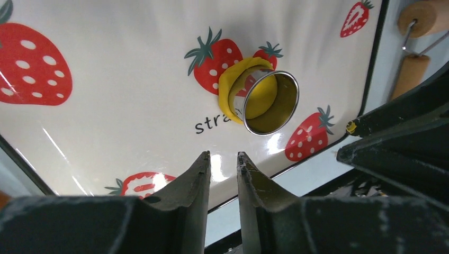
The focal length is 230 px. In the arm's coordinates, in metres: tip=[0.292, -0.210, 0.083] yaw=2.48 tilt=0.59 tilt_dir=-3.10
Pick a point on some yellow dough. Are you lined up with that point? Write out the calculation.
Yellow dough: at (262, 96)
Going straight down, the gripper lands at: (188, 114)
Offset right in the image ≈ 0.076 m
Offset up in the image ≈ 0.006 m
Image right, in the arm's axes = (cos(yaw), sin(yaw)) = (cos(2.48), sin(2.48)) = (-0.789, 0.614)
Image up, in the arm's axes = (-sin(yaw), cos(yaw)) = (-0.614, -0.789)
Move = offset right × image right + offset up × image up = 0.076 × (-0.789, 0.614) + 0.006 × (-0.614, -0.789) = (-0.064, 0.042) m
New position = tip + move = (0.292, -0.210) + (-0.064, 0.042) = (0.228, -0.168) m
Length of the move = √((-0.064)² + 0.042²) = 0.077 m
Lined up (within 0.02 m)? 0.077 ≥ 0.02, so no
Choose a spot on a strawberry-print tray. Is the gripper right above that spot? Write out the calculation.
Strawberry-print tray: at (114, 64)
Going straight down, the gripper lands at: (188, 114)
Offset right in the image ≈ -0.051 m
Offset up in the image ≈ 0.050 m
Image right, in the arm's axes = (cos(yaw), sin(yaw)) = (cos(2.48), sin(2.48)) = (-0.789, 0.614)
Image up, in the arm's axes = (-sin(yaw), cos(yaw)) = (-0.614, -0.789)
Move = offset right × image right + offset up × image up = -0.051 × (-0.789, 0.614) + 0.050 × (-0.614, -0.789) = (0.010, -0.071) m
New position = tip + move = (0.292, -0.210) + (0.010, -0.071) = (0.302, -0.281) m
Length of the move = √(0.010² + (-0.071)²) = 0.072 m
Lined up (within 0.02 m)? 0.072 ≥ 0.02, so no
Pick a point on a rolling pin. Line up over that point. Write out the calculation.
Rolling pin: at (426, 13)
Going straight down, the gripper lands at: (188, 114)
Offset right in the image ≈ 0.280 m
Offset up in the image ≈ 0.077 m
Image right, in the arm's axes = (cos(yaw), sin(yaw)) = (cos(2.48), sin(2.48)) = (-0.789, 0.614)
Image up, in the arm's axes = (-sin(yaw), cos(yaw)) = (-0.614, -0.789)
Move = offset right × image right + offset up × image up = 0.280 × (-0.789, 0.614) + 0.077 × (-0.614, -0.789) = (-0.268, 0.111) m
New position = tip + move = (0.292, -0.210) + (-0.268, 0.111) = (0.024, -0.099) m
Length of the move = √((-0.268)² + 0.111²) = 0.290 m
Already lined up (within 0.02 m)? 0.290 ≥ 0.02, so no
